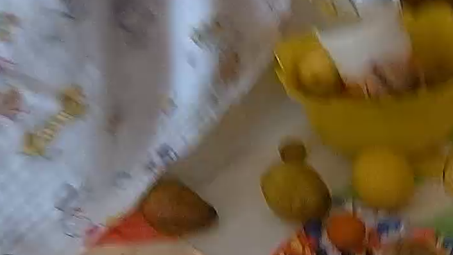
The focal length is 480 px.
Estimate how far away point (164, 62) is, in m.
0.431
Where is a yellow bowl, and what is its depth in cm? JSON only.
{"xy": [417, 122], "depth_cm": 42.1}
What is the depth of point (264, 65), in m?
0.529
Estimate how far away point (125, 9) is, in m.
0.393
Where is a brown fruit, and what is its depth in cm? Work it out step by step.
Pixel: (170, 206)
Endpoints: (150, 190), (197, 230)
Apparent span = √((197 − 150)² + (230 − 190)²) = 62 px
Actual span ≈ 6.0 cm
Depth = focal length × actual span / apparent span = 480 × 6.0 / 62 = 46.5 cm
